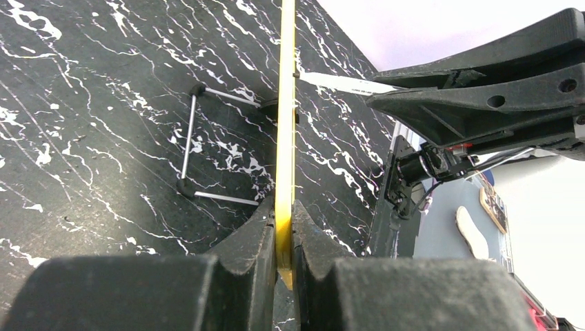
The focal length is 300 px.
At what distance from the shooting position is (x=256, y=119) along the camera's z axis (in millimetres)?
448

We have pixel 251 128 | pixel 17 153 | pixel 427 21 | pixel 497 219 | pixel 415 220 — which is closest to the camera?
pixel 17 153

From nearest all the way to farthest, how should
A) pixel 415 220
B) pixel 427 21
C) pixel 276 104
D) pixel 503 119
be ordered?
pixel 503 119, pixel 276 104, pixel 415 220, pixel 427 21

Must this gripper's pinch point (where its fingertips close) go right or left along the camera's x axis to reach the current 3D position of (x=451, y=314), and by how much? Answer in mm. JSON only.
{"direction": "right", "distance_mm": 19}

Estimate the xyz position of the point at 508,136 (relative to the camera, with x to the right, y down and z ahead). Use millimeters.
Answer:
(159, -23, 212)

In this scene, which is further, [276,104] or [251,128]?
[276,104]

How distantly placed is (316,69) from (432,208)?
416mm

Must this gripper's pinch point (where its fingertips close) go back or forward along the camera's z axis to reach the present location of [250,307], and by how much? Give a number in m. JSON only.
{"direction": "back", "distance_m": 0.095}

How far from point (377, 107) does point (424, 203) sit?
0.52 metres

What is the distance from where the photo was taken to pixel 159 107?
0.36 metres

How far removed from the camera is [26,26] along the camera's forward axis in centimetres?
29.8

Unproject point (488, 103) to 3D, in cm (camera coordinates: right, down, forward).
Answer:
(12.8, -4.2, 18.8)

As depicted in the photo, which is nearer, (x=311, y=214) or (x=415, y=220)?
(x=311, y=214)

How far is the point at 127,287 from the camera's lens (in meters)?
0.03

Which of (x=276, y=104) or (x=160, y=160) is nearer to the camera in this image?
(x=160, y=160)

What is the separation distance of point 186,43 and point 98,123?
176 mm

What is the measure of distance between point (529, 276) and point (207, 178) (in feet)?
3.45

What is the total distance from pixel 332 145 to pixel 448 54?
420mm

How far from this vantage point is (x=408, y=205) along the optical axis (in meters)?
0.61

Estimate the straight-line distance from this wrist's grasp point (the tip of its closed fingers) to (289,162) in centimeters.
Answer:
3.1

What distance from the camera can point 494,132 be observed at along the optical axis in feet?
0.68

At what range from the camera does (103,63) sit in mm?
333

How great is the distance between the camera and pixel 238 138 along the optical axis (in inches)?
16.35

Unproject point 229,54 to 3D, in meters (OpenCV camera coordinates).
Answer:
(-0.090, -0.177, 0.461)

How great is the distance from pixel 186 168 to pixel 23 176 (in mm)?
146

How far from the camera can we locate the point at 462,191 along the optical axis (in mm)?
835

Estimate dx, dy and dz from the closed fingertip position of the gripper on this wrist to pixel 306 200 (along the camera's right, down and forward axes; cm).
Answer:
(3.2, 3.1, 30.5)
